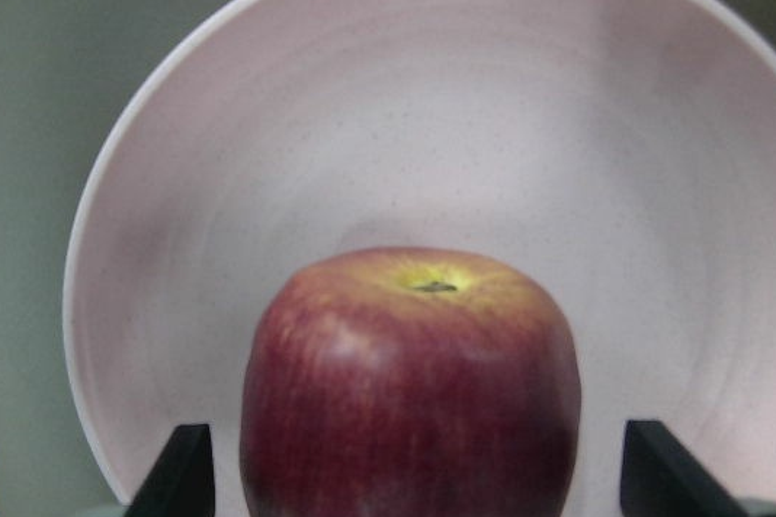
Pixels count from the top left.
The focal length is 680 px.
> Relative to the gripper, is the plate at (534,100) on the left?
No
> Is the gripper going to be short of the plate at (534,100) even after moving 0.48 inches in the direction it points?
Yes
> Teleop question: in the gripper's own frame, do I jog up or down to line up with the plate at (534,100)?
Up
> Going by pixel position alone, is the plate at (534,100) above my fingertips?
Yes
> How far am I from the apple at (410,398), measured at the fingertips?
Around 4.1 centimeters
